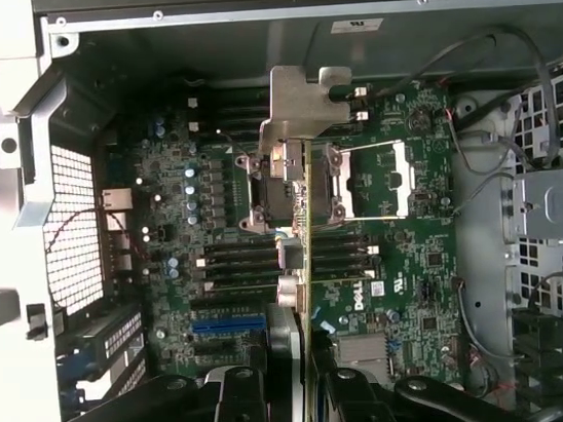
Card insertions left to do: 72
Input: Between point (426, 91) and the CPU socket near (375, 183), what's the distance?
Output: about 3.7 inches
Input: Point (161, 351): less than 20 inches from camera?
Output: yes
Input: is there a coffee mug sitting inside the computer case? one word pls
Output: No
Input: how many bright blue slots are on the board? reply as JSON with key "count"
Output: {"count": 1}
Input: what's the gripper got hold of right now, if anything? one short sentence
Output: It's holding a circuit card with a metal bracket, seen edge-on.
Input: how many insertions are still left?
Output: 72 card insertions left
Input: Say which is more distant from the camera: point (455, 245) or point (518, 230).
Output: point (455, 245)
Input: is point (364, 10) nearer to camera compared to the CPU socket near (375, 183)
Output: yes
